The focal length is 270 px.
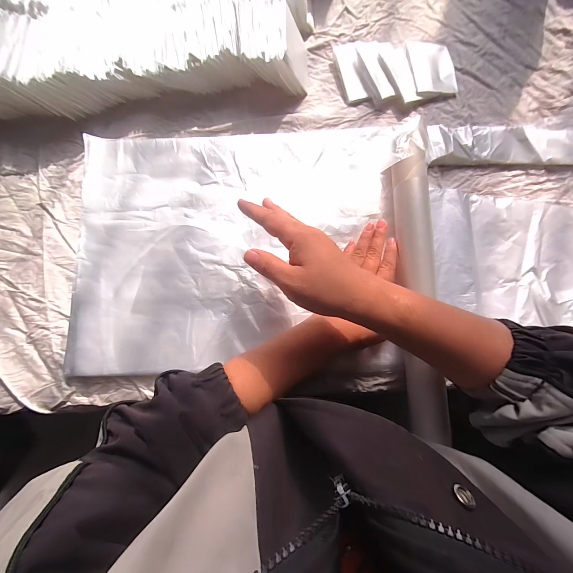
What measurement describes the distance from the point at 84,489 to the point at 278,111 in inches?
17.47

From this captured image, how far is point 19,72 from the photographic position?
0.32 meters

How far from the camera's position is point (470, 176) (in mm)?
361

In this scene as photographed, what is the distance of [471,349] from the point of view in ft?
0.66

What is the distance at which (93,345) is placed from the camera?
321 millimetres

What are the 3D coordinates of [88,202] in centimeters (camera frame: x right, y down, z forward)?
(-26.0, -11.0, 35.2)

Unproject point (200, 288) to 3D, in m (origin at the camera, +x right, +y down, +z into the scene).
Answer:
(-0.107, 0.002, 0.336)

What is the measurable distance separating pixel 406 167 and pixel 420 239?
90mm

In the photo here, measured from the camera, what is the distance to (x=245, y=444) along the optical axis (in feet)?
0.66

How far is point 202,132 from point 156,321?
26.6 centimetres

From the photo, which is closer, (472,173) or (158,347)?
(158,347)

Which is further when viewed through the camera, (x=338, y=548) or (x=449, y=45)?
(x=449, y=45)

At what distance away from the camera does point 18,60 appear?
0.32 m

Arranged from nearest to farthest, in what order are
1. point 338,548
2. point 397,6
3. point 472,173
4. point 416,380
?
point 338,548 → point 416,380 → point 472,173 → point 397,6

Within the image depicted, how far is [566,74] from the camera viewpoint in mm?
377

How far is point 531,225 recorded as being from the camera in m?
0.34

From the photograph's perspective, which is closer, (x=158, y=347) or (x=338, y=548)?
(x=338, y=548)

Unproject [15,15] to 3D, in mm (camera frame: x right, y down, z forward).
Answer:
(-331, -330, 328)

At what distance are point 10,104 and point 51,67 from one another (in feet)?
0.30

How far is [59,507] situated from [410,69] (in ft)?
1.84

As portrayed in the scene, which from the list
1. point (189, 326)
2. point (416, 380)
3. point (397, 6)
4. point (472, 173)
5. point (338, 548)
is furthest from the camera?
point (397, 6)

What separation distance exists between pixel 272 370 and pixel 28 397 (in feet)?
1.02

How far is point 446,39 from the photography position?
1.298 feet
